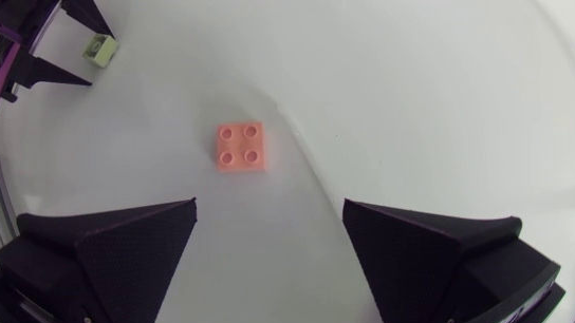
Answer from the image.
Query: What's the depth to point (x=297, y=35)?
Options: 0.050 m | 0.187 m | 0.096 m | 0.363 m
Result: 0.187 m
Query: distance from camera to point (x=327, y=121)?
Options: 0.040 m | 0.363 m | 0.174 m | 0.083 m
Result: 0.174 m
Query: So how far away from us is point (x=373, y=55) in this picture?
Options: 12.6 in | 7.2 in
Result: 7.2 in
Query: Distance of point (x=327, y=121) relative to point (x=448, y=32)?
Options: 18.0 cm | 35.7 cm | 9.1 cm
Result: 18.0 cm
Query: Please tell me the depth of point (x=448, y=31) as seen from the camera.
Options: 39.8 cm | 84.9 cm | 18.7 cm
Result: 18.7 cm
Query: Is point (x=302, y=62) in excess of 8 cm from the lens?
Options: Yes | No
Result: Yes
